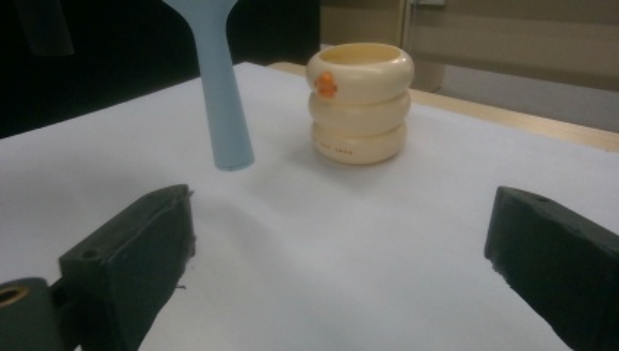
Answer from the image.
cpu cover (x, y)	cpu cover not visible
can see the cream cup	yes
